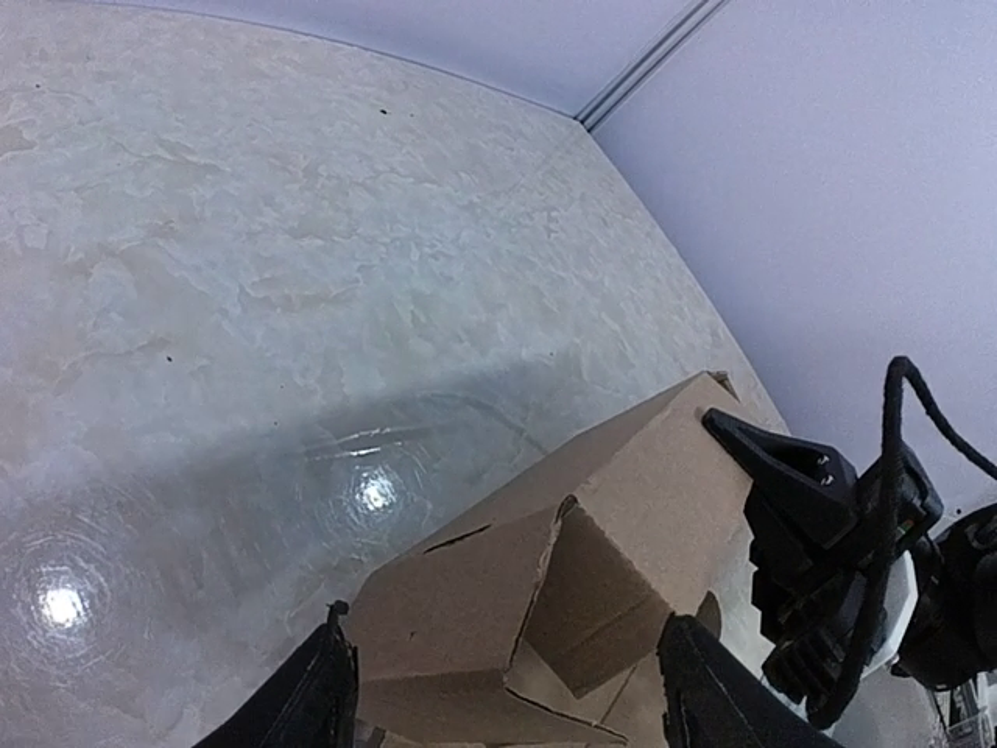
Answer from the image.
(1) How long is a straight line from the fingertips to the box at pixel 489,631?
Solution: Approx. 0.9 in
